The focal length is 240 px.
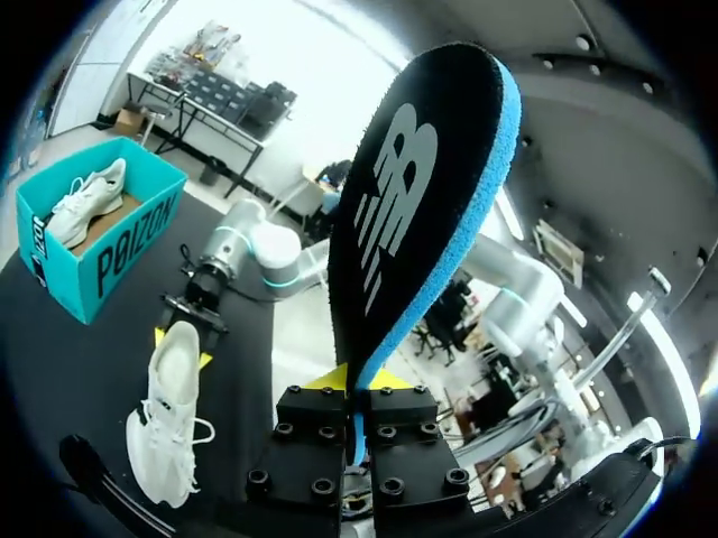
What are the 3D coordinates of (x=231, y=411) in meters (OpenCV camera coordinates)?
(-0.231, 0.248, 0.330)

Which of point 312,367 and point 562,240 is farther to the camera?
point 562,240

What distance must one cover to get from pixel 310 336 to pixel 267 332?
4.421ft

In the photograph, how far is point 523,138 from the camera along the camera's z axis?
2.41m

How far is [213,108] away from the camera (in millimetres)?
1652

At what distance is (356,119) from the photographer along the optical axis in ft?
8.03

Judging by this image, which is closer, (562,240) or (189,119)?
(189,119)

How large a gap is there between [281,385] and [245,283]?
0.96m

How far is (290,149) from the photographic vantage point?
98.49 inches

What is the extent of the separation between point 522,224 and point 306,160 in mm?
3675

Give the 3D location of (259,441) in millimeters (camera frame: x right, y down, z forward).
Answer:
(-182, 302, 324)

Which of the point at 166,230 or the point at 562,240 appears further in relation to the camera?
the point at 562,240

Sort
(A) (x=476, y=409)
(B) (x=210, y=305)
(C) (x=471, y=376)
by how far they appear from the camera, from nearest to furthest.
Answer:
(B) (x=210, y=305) → (A) (x=476, y=409) → (C) (x=471, y=376)

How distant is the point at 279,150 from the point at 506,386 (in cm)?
308.5

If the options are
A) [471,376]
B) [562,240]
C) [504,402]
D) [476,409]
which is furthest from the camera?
[471,376]

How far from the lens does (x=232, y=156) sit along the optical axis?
2.38 m

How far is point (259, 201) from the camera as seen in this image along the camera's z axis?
9.119 ft

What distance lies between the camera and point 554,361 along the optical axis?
0.51 m

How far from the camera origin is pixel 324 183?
8.420 ft

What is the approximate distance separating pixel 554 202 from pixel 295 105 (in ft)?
14.11

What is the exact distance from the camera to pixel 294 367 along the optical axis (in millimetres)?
1482

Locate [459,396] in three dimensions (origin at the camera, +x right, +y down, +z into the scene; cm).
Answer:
(55.5, 67.7, 111.5)

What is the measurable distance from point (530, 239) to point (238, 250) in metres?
4.85
